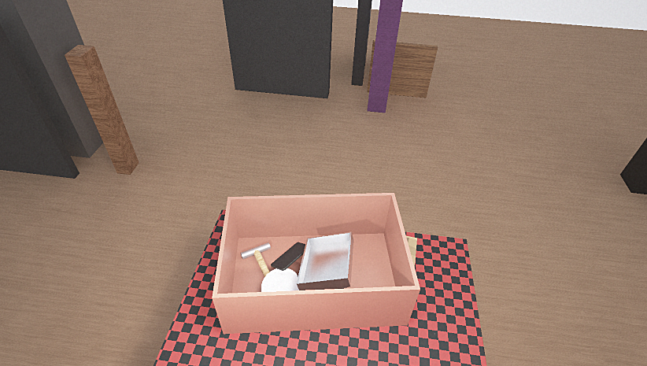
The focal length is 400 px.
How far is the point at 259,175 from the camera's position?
2834 millimetres

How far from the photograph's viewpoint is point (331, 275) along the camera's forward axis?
50.26 inches

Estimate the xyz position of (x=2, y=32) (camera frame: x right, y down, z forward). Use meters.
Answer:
(-1.687, -0.791, 2.089)

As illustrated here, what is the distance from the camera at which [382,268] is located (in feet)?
4.82

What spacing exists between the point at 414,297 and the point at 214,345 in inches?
25.19

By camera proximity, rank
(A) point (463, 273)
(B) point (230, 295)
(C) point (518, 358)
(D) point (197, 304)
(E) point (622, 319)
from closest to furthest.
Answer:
(B) point (230, 295) < (D) point (197, 304) < (A) point (463, 273) < (C) point (518, 358) < (E) point (622, 319)

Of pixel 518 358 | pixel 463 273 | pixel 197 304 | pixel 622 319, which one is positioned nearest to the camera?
pixel 197 304

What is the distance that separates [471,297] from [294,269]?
0.64 metres

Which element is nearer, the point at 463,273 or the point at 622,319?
the point at 463,273

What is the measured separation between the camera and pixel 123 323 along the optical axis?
2.01 meters

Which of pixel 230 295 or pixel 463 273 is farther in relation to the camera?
pixel 463 273

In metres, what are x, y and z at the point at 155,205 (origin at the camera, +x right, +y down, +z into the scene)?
(-1.098, 0.144, 2.599)

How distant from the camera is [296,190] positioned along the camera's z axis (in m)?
2.73

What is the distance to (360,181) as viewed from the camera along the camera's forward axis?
2.81 m

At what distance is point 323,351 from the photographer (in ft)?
4.09

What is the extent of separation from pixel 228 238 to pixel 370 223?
1.782 ft

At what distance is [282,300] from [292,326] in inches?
6.39

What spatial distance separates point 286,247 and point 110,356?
43.40 inches

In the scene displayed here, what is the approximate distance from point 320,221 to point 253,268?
30.3 cm

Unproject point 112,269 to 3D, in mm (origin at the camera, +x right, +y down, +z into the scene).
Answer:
(-1183, 486, 2236)

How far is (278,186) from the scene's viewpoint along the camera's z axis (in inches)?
108.34

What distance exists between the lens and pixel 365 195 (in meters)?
1.44
